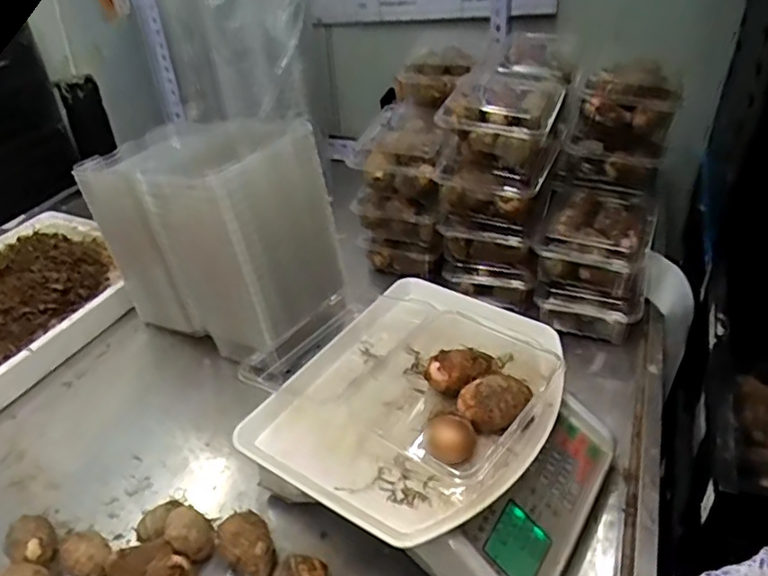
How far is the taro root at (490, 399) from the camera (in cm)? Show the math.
Edge pixels: (474, 429), (522, 381)
Actual size ≈ 6.0 cm
Size in pixels = √((522 − 474)² + (429 − 381)²) = 68 px
Focal length ≈ 600 px
Depth = focal length × actual size / size in pixels = 600 × 6.0 / 68 = 52.9 cm
